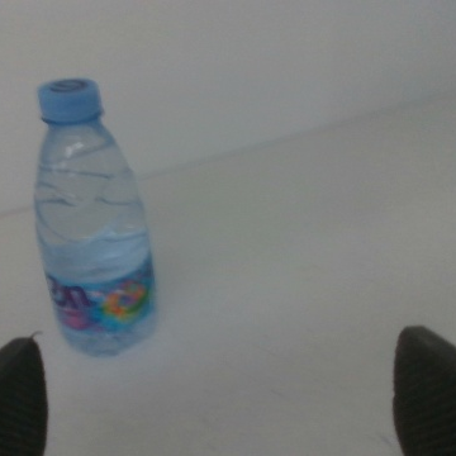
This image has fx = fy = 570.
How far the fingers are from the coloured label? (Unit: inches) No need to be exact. approximately 9 inches
